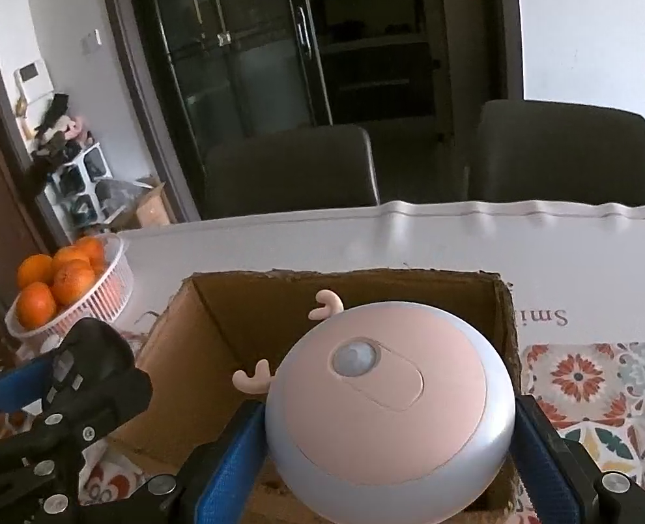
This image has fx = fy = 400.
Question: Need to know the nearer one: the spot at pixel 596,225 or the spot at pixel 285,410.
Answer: The spot at pixel 285,410

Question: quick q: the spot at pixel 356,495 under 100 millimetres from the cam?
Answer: Yes

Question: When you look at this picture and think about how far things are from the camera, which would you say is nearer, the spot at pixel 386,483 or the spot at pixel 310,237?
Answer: The spot at pixel 386,483

